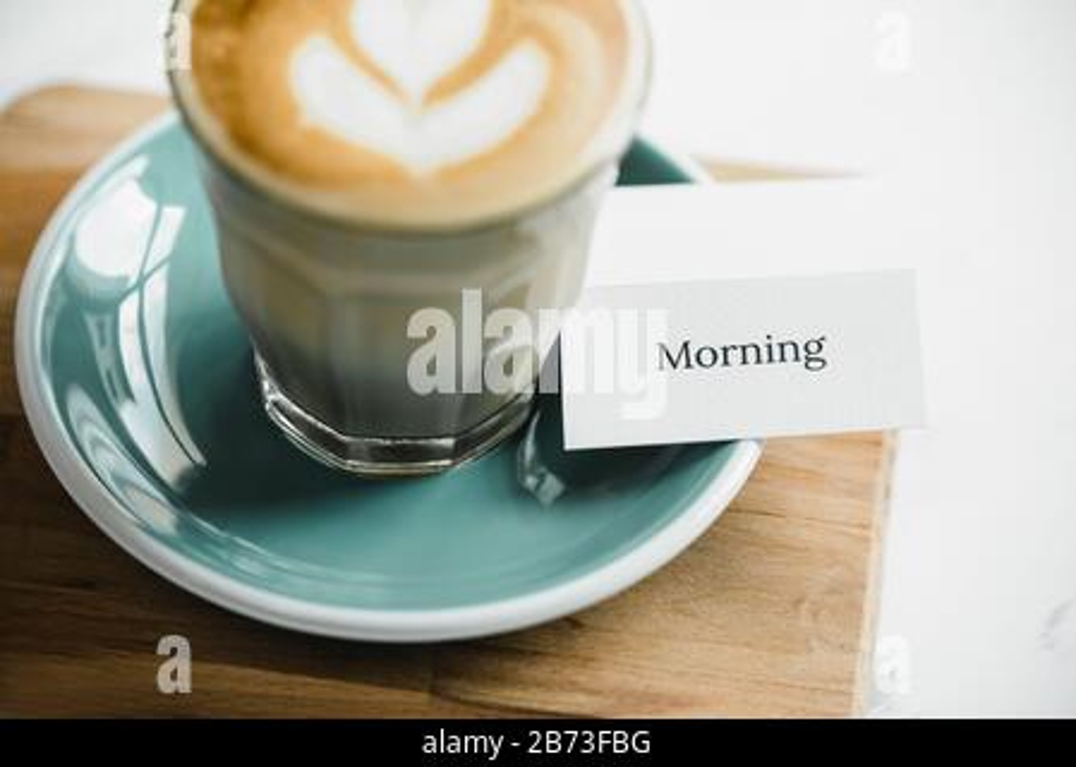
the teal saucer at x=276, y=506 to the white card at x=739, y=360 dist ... 3.6 in
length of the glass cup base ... 1.9 in
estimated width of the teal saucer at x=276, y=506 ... 4.9 in
